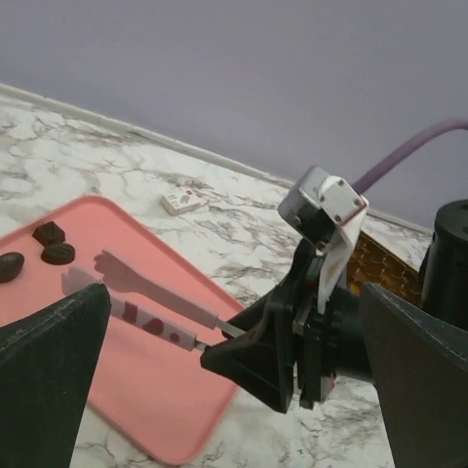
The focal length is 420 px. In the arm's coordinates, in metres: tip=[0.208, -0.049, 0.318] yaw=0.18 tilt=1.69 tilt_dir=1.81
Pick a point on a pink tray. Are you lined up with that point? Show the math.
Pink tray: pixel (156, 395)
Spot straight below the gripper: below the image
Error right in the image ≈ 0.054 m
Error up in the image ≈ 0.116 m
Image right, in the arm's axes = (cos(yaw), sin(yaw)) = (cos(0.18), sin(0.18)) = (0.984, 0.179)
Image up, in the arm's axes = (-sin(yaw), cos(yaw)) = (-0.179, 0.984)
Move = error right × image right + error up × image up = 0.054 × (0.984, 0.179) + 0.116 × (-0.179, 0.984) = (0.032, 0.124) m
New position = tip + move = (0.208, -0.049) + (0.032, 0.124) = (0.240, 0.075) m
Distance to move = √(0.032² + 0.124²) = 0.128 m
Lined up (within 0.02 m)? 0.128 ≥ 0.02, so no
